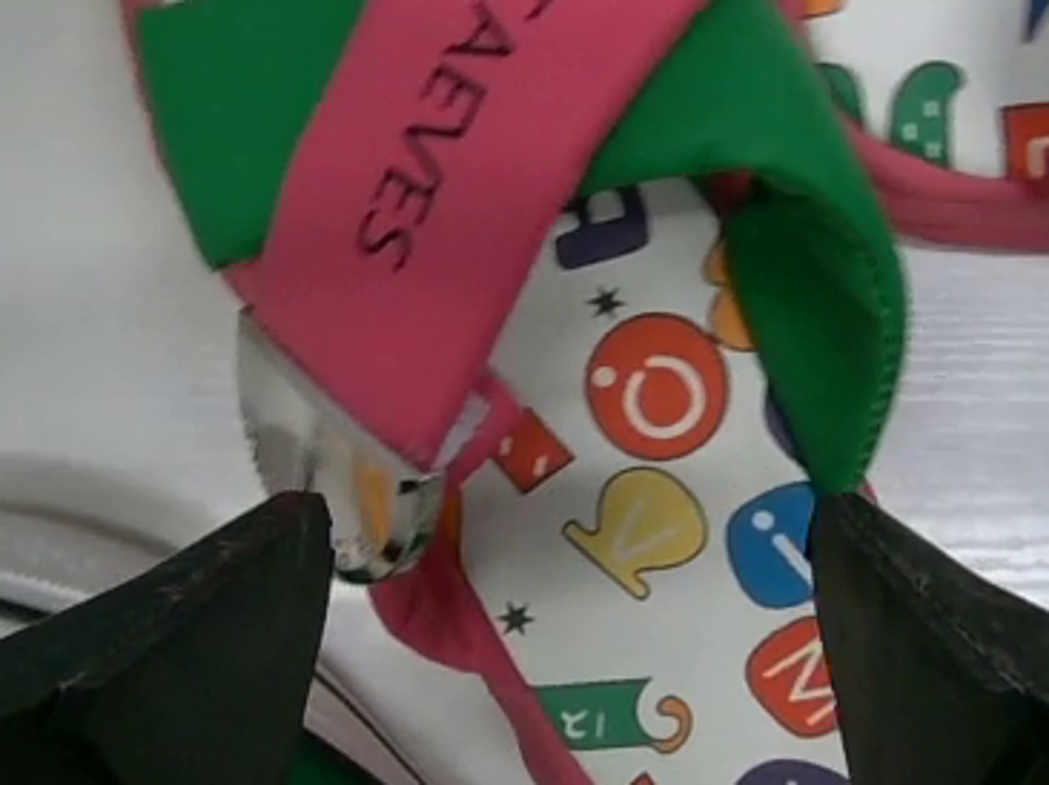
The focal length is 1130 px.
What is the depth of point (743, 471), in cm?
20.0
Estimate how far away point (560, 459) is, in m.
0.20
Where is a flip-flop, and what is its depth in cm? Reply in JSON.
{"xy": [560, 41], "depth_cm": 15.0}
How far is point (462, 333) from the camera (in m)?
0.16
